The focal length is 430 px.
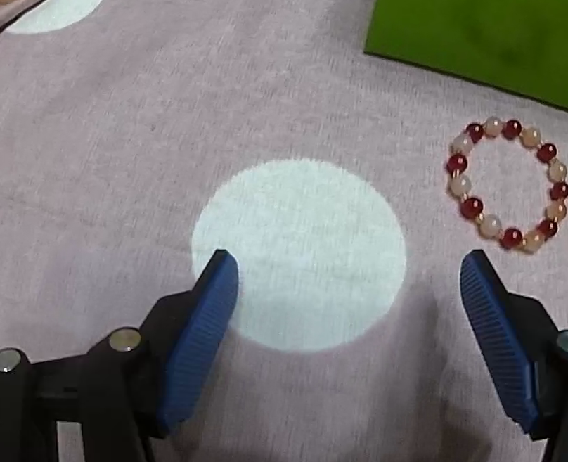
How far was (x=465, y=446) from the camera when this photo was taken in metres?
0.120

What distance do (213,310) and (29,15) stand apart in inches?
7.65

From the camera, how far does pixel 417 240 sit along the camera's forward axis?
14.7 cm

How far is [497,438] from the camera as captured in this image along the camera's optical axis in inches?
4.72

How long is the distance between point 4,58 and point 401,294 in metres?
0.211

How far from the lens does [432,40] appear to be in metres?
0.161

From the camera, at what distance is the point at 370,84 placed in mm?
173

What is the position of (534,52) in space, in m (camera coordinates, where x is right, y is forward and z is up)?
(0.105, 0.147, 0.072)

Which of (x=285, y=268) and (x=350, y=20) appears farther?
(x=350, y=20)

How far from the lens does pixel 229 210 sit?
0.149 m

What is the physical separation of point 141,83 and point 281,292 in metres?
0.105

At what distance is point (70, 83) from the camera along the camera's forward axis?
16.8 cm

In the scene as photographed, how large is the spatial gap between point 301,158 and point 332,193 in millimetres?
18

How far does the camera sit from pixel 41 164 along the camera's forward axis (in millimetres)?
153

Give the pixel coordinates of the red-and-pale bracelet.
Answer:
(548, 153)

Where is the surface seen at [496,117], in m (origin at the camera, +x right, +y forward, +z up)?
(0.092, 0.167, 0.047)

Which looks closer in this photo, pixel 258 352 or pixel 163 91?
pixel 258 352
